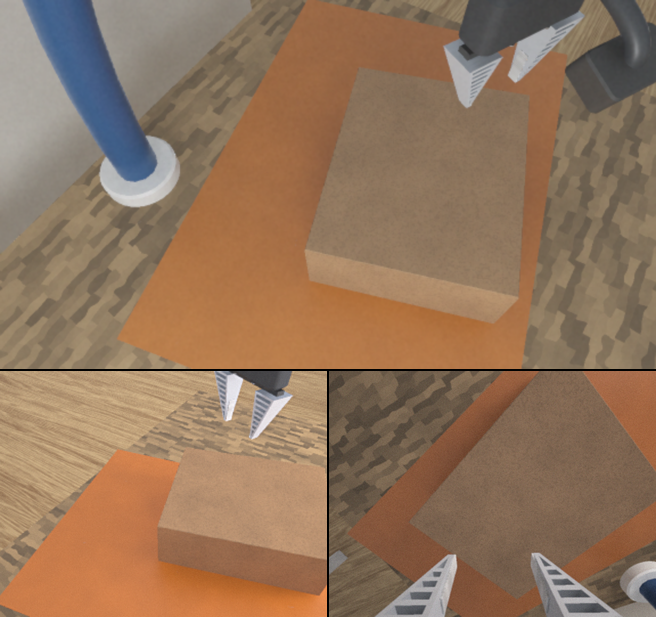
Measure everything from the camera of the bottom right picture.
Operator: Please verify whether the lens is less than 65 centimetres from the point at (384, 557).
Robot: Yep.
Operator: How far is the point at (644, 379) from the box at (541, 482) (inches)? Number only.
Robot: 8.1
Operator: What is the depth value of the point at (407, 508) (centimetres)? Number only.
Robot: 28.2
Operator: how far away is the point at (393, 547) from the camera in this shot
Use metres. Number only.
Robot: 0.310
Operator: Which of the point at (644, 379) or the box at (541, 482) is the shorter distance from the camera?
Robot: box at (541, 482)
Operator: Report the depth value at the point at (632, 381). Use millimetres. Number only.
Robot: 223
